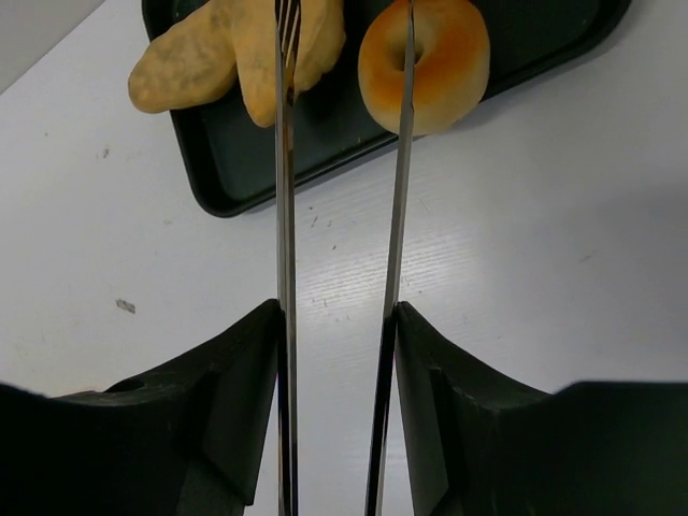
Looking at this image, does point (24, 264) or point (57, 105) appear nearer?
point (57, 105)

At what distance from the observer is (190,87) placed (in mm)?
348

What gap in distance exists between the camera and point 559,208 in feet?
0.872

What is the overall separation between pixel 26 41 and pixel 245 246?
36.3 cm

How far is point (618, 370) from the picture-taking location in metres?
0.258

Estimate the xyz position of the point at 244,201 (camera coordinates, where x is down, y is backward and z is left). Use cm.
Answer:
(-4.7, -37.0, 9.6)

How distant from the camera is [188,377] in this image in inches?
3.14

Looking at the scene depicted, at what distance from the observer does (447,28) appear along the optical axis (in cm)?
23.9

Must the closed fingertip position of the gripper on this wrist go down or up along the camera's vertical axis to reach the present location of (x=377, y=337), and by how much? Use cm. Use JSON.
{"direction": "down", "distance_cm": 4.5}

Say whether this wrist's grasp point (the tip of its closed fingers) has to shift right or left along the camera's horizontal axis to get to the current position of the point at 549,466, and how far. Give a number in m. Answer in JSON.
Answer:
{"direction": "right", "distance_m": 0.024}

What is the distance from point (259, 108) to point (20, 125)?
424 mm

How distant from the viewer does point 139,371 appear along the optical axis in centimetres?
45.7

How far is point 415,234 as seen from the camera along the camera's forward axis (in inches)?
12.15

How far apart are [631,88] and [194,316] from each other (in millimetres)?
395

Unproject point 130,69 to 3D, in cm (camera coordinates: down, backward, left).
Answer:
(-19.1, -42.9, 22.9)

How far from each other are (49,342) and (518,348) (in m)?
0.555

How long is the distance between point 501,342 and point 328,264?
0.469 ft

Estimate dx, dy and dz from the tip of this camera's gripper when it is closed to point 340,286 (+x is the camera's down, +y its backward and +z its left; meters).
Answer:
(0.006, -0.190, 0.005)

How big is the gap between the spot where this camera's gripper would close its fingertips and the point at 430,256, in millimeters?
168

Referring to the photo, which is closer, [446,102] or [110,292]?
[446,102]

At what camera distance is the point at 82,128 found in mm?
470

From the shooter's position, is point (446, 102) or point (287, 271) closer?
point (446, 102)

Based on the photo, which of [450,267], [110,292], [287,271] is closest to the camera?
[450,267]

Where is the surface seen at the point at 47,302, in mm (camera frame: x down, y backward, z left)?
(60, -524, 385)

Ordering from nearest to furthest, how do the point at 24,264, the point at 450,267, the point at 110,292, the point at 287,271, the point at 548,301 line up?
the point at 548,301
the point at 450,267
the point at 287,271
the point at 110,292
the point at 24,264

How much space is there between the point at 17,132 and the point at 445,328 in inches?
22.79

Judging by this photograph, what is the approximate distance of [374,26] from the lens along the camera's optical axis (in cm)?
27.1
